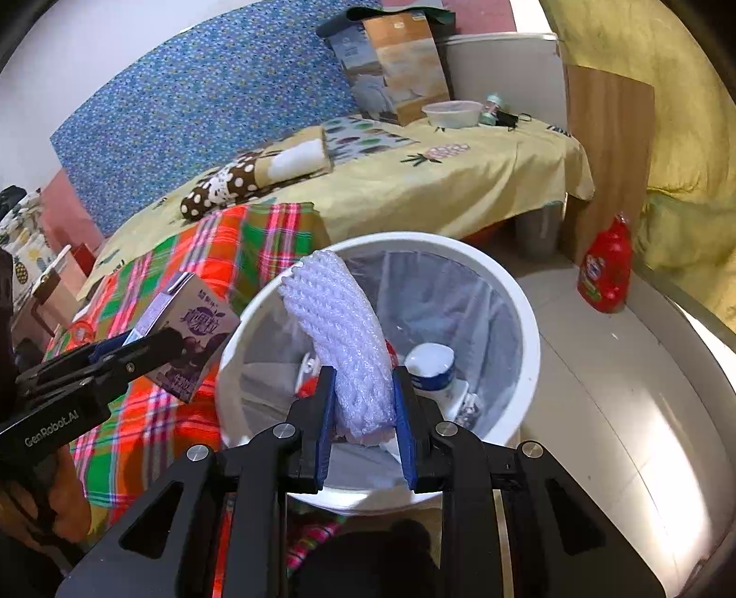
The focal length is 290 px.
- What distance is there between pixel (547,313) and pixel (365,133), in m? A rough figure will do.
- 0.94 m or so.
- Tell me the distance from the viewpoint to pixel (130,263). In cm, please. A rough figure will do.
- 42 cm, roughly.
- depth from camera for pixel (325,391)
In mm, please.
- About 96 mm.
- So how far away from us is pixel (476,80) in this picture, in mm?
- Maybe 849 mm.
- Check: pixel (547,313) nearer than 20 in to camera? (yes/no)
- no
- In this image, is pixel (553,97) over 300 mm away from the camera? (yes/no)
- yes
